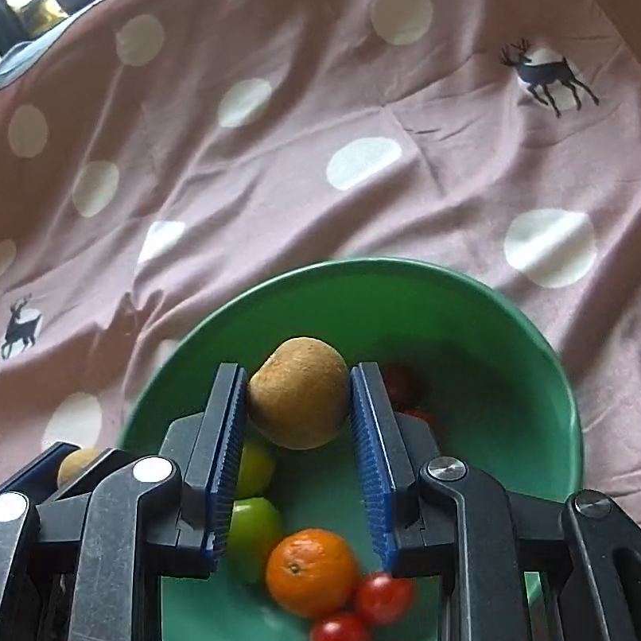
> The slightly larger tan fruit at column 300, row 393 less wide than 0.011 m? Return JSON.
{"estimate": false}
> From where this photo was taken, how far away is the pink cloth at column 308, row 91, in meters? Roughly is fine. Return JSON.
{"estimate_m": 0.50}
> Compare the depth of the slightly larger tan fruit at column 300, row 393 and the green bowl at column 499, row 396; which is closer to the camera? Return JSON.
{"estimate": "slightly larger tan fruit"}
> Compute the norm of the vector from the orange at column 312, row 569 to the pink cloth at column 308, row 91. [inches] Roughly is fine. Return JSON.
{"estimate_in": 18}
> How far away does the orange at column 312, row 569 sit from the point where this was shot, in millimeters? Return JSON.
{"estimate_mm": 180}
